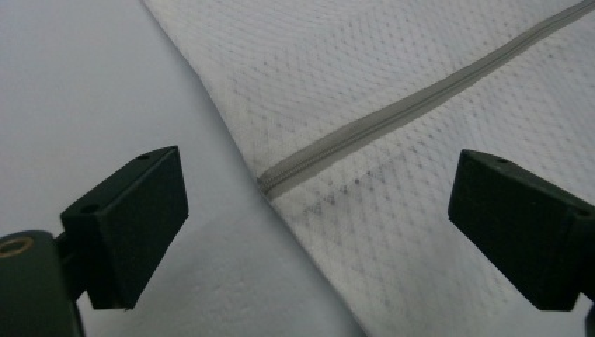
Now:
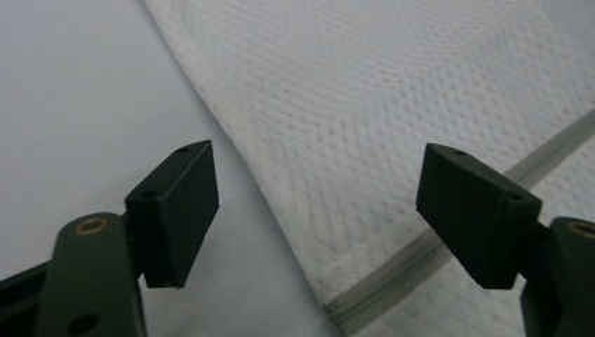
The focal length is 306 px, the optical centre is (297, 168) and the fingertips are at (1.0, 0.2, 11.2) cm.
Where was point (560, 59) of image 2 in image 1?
[483, 1]
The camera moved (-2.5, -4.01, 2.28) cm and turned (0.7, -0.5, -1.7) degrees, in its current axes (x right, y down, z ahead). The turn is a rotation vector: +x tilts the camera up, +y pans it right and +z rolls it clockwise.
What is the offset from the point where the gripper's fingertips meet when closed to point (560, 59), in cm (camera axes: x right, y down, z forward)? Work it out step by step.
Same point in image 1: (483, 1)
Lens distortion: small
Corrected for the turn = (483, 1) rotated by (-0.7, 0.5, 1.7) degrees = (490, 11)
Disparity in x = 490 - 560 = -70 px
Pixels from centre = 490 - 297 = 193 px
Depth = (focal length · move right - pixels from centre · move ahead) / disparity = (306 · (-2.5) - 193 · 2.28) / (-70) = (-765 - 440.04) / (-70) = -1205.04 / (-70) = 17.2 cm
Right of the camera ≈ 15.0 cm
Down from the camera ≈ -6.2 cm
Offset = (right, down, depth) - fingertips = (15.0, -6.2, 17.2) - (1.0, 0.2, 11.2) = (14.0, -6.4, 6.0) cm
Between the fingers? no
